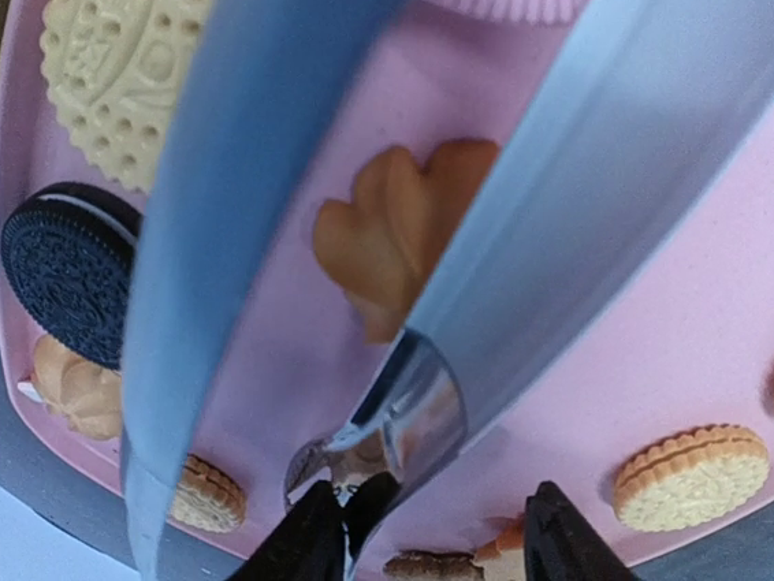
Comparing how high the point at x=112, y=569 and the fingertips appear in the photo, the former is lower.
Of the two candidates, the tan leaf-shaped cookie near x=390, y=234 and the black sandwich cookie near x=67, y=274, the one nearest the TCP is the tan leaf-shaped cookie.
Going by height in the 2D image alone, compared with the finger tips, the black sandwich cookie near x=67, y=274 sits higher.
